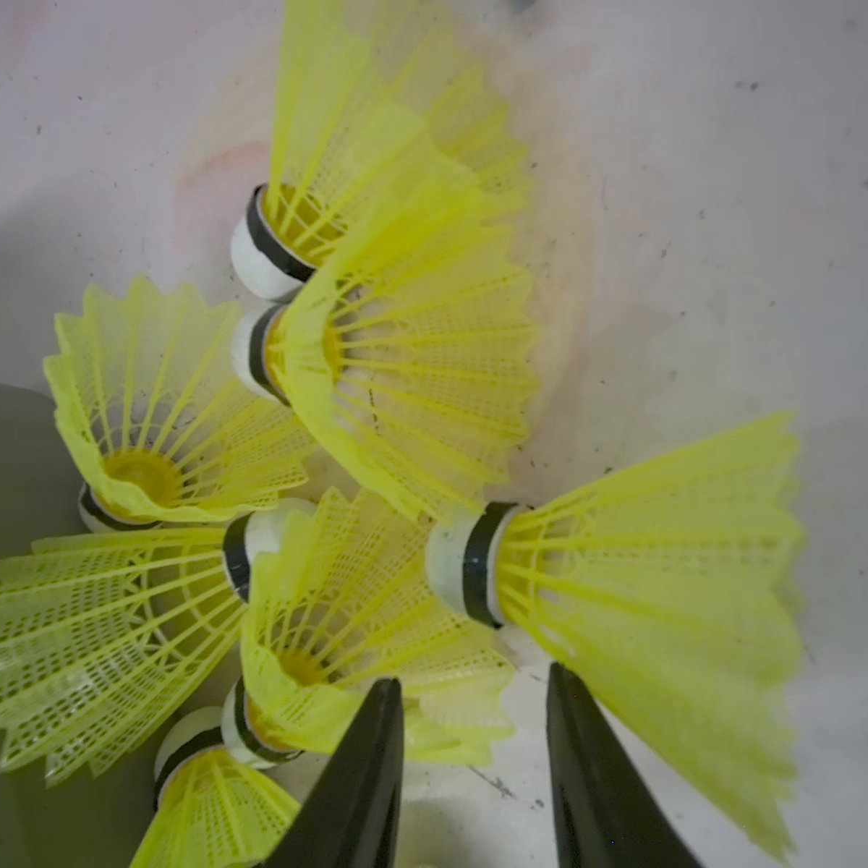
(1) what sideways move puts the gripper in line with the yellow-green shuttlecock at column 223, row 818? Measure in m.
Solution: left by 0.064 m
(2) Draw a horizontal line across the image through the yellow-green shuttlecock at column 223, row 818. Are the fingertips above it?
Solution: yes
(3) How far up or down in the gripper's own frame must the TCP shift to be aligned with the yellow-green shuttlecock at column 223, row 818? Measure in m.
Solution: down by 0.053 m
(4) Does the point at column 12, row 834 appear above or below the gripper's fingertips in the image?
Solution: below
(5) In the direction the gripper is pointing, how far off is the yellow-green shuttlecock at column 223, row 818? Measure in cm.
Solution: about 0.7 cm
